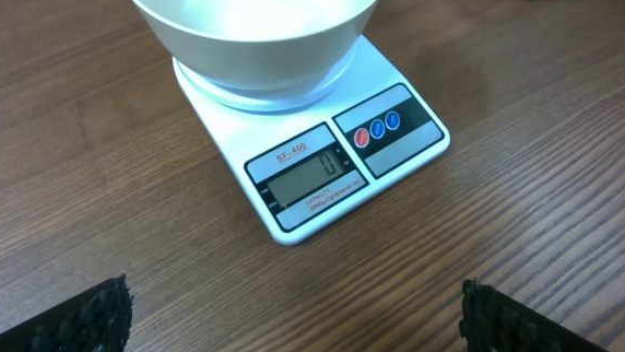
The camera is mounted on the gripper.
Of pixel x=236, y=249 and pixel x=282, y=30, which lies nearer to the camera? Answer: pixel x=236, y=249
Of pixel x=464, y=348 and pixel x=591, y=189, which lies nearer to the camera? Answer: pixel x=464, y=348
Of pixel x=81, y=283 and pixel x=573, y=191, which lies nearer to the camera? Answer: pixel x=81, y=283
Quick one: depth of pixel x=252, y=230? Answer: 24.1 centimetres
